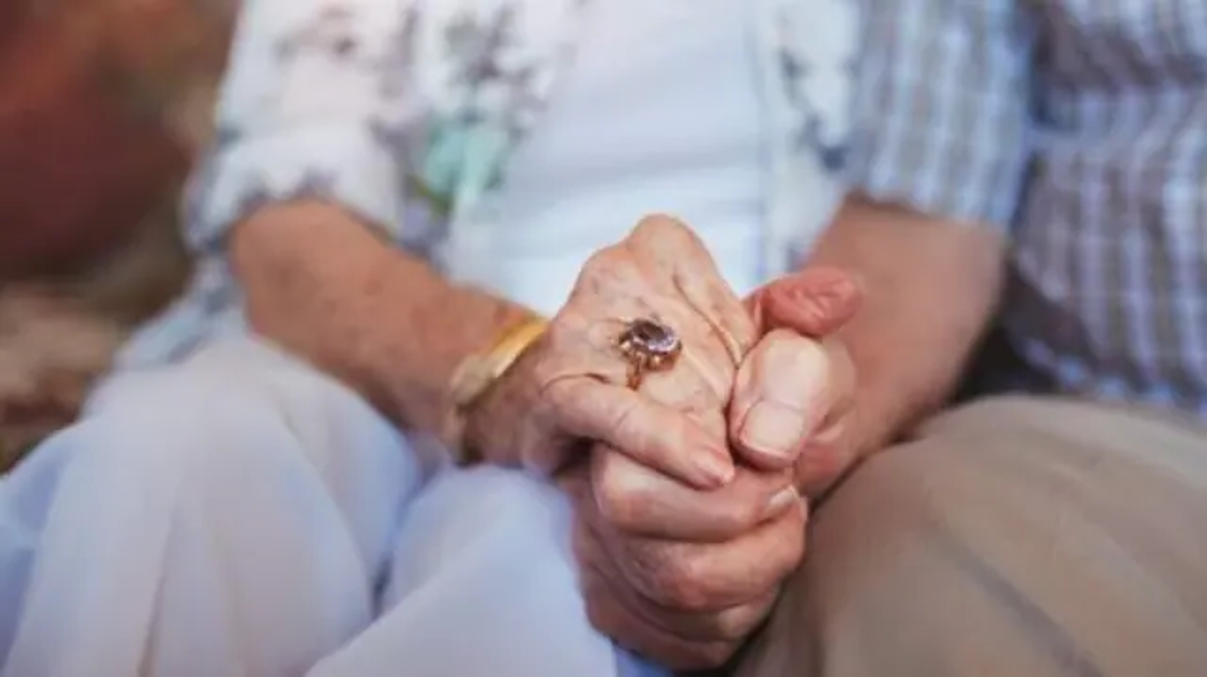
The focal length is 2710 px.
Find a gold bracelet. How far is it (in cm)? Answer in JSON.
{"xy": [485, 379], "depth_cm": 105.2}
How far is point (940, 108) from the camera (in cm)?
112.2
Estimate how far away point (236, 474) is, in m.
0.98
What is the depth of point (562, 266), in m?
1.16
